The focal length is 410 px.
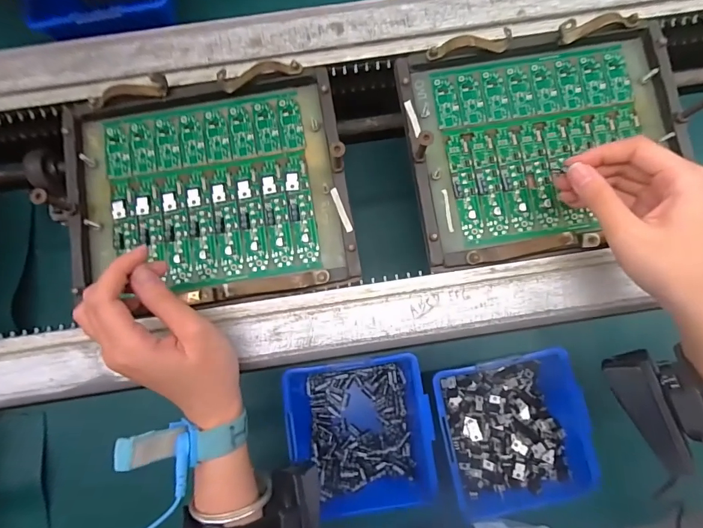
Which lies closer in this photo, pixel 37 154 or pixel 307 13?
pixel 307 13

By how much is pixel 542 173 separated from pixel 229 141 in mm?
259

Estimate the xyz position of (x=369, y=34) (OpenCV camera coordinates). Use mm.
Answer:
(15, -190, 336)

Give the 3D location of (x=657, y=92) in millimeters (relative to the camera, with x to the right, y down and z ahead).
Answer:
(253, -141, 335)

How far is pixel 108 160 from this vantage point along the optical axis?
33.4 centimetres

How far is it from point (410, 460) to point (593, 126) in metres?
0.336

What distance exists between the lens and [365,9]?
0.339 metres

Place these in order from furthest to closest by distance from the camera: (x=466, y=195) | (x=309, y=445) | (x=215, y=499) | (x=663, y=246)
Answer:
(x=309, y=445), (x=466, y=195), (x=215, y=499), (x=663, y=246)

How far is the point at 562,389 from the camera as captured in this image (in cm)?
36.1

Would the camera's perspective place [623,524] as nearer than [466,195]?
No

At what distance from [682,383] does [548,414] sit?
0.523 ft

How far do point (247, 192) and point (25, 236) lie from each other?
0.279 meters

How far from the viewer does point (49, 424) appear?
412 millimetres

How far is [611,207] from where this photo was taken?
0.839 feet

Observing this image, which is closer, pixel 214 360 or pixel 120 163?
pixel 214 360

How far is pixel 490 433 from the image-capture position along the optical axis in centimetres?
38.9

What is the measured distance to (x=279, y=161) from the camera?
334mm

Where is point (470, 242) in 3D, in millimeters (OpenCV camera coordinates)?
(95, -17, 325)

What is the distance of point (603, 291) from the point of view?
1.008 feet

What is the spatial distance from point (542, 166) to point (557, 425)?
0.771 ft

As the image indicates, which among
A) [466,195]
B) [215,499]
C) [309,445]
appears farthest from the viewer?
[309,445]

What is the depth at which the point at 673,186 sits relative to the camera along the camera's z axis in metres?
0.241

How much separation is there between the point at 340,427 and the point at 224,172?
0.860 ft
